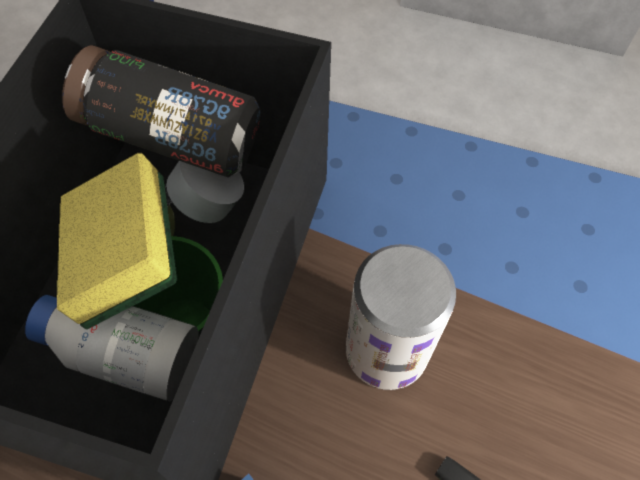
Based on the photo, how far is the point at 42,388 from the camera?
506 mm

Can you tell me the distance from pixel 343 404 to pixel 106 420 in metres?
0.179

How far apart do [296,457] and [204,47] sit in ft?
1.028

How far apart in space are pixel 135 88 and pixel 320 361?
248 millimetres

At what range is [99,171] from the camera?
0.588 m

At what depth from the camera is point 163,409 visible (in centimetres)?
49.9

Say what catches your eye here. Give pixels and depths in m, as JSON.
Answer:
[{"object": "can", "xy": [397, 314], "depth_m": 0.411}, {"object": "cylinder", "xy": [203, 192], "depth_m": 0.477}]

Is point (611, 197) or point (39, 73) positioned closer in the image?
point (39, 73)

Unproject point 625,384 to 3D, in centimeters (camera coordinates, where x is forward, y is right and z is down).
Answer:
(51.6, 24.0, 11.4)

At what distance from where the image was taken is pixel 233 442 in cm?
49.1

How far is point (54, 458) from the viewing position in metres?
0.442

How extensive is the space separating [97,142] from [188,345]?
247 mm

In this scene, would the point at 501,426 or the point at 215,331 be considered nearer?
the point at 215,331

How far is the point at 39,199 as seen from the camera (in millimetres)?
507

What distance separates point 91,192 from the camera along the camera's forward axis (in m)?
0.425

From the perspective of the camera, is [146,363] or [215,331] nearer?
[215,331]

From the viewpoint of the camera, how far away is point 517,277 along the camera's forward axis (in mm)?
563

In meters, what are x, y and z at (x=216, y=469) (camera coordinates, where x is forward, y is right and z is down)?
(0.460, -0.072, 0.161)
